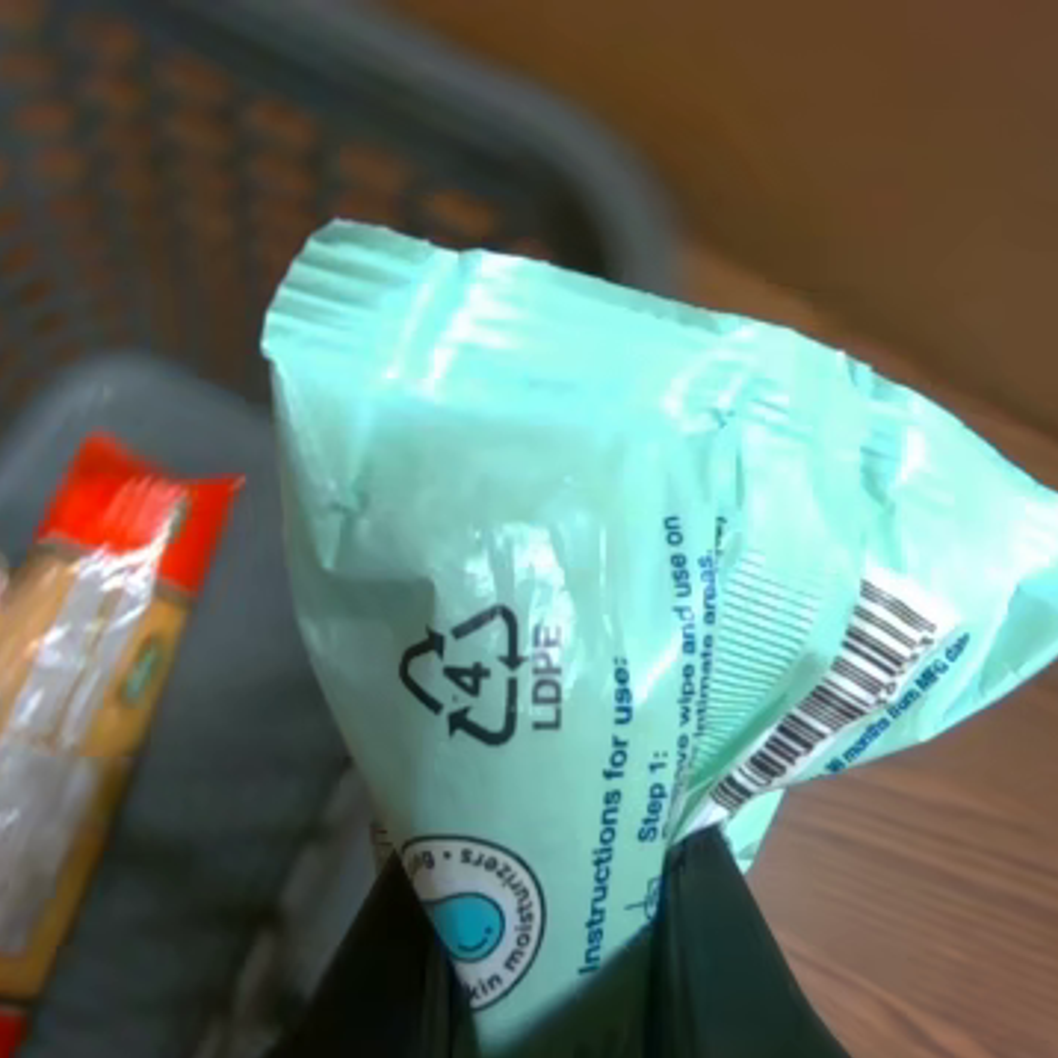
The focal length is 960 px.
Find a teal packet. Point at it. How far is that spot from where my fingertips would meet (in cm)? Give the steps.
Where the fingertips would meet: at (522, 875), depth ~ 9.5 cm
Teal packet: at (684, 571), depth ~ 7.4 cm
Ahead = object depth - fingertip depth = 7.4 - 9.5 = -2.1 cm
Right of the fingertips ~ 1.3 cm
Down from the fingertips ~ -3.1 cm
Distance = sqrt(ahead**2 + right**2 + down**2) = sqrt((-2.1)**2 + 1.3**2 + (-3.1)**2) = 4.0 cm
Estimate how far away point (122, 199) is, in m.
0.41
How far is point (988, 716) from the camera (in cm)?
56.4
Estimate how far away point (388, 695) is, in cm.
7.0
